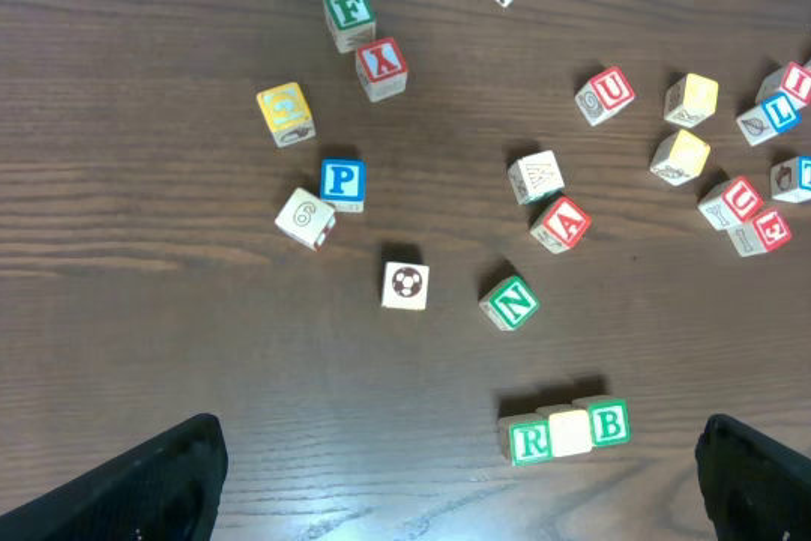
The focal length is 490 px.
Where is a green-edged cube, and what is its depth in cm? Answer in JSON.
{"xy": [511, 302], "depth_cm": 35.3}
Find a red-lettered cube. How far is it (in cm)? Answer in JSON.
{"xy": [562, 224], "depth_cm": 36.7}
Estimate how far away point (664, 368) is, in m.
0.401
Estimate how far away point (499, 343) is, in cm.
37.8
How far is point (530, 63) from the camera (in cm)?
41.3
